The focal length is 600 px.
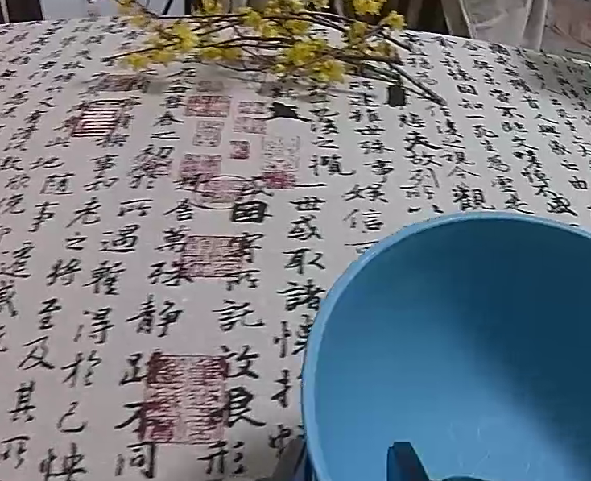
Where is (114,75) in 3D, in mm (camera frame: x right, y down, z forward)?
(-163, -150, 513)

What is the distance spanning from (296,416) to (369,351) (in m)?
0.086

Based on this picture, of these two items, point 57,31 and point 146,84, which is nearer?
point 146,84

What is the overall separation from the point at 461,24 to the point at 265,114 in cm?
84.8

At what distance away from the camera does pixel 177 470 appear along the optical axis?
0.787 ft

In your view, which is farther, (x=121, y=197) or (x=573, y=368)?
(x=121, y=197)

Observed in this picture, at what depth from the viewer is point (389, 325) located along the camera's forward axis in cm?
20.1

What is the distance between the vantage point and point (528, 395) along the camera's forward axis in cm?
21.6

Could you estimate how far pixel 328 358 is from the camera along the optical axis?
167 millimetres

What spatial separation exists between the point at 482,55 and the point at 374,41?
0.492ft

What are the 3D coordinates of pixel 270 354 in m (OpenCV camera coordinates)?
(-0.013, 0.055, 0.291)

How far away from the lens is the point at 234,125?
0.452 metres

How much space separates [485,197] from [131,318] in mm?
247

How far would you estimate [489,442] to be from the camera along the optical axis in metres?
0.209

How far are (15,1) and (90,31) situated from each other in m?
0.567

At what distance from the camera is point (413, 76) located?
543 millimetres

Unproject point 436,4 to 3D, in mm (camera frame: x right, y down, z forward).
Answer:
(283, -502, 1175)

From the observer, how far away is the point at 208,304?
0.314 metres

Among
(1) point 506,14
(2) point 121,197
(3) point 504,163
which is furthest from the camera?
(1) point 506,14

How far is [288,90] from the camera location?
0.499 meters

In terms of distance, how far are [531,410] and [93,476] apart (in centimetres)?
18.4

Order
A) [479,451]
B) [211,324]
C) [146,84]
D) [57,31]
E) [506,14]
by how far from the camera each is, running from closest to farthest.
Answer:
[479,451]
[211,324]
[146,84]
[57,31]
[506,14]

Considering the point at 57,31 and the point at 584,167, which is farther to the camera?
the point at 57,31
